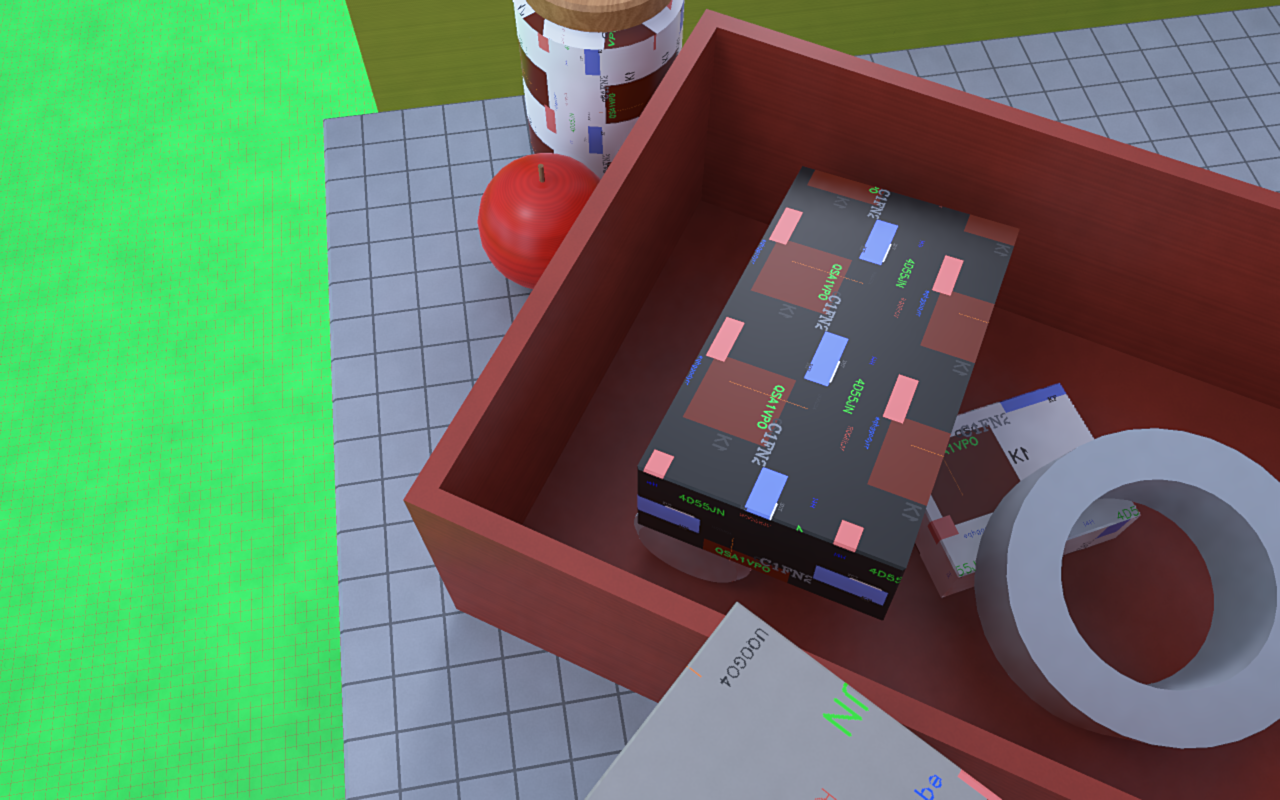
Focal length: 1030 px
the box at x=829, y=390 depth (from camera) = 37.9 cm
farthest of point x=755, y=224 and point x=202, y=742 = Point x=202, y=742
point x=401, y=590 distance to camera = 45.3 cm
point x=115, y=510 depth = 135.6 cm
